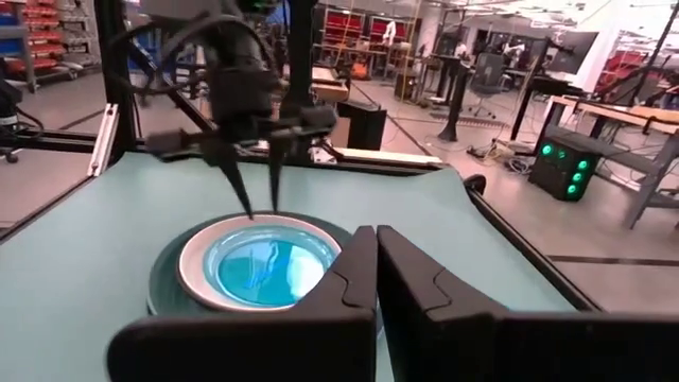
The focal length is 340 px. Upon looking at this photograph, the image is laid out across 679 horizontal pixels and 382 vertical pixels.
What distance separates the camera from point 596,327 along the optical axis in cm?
3.4

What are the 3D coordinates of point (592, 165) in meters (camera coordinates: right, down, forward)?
(2.315, -0.224, 3.092)

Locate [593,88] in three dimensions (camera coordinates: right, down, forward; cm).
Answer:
(264.0, -104.3, 351.0)

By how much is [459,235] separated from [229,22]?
0.473 m

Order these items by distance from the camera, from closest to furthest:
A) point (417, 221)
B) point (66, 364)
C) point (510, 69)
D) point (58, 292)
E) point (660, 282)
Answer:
point (66, 364), point (58, 292), point (417, 221), point (660, 282), point (510, 69)

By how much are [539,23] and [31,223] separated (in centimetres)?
513.4

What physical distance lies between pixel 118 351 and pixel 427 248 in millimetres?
529

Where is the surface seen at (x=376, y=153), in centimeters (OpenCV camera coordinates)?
(10.0, -9.5, 89.6)

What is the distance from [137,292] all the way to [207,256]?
83mm

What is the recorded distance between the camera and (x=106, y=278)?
388 millimetres

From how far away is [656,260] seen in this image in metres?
2.372

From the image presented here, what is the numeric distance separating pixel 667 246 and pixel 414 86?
3.259 meters

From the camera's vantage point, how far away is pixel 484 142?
4215 mm

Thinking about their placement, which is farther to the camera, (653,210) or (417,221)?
(653,210)

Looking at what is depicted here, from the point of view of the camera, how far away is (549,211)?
2900 mm

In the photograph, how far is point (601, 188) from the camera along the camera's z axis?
361.5 cm

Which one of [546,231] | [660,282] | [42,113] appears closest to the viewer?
[660,282]

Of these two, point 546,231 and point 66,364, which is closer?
point 66,364

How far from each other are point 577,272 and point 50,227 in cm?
254.8

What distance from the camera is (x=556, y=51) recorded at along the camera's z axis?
357.8cm

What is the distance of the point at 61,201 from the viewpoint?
0.520m

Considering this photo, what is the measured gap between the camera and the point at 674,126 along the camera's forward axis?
2.610m

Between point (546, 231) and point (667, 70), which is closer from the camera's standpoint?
point (546, 231)
